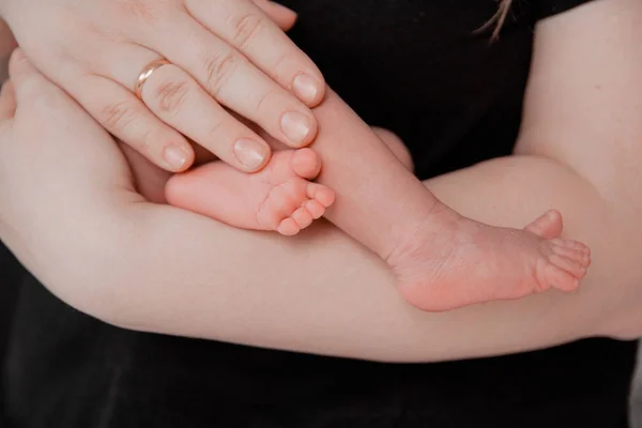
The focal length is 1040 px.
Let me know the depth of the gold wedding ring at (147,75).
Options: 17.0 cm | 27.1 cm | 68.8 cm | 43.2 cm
43.2 cm
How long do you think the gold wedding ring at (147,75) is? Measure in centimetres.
1.8 cm
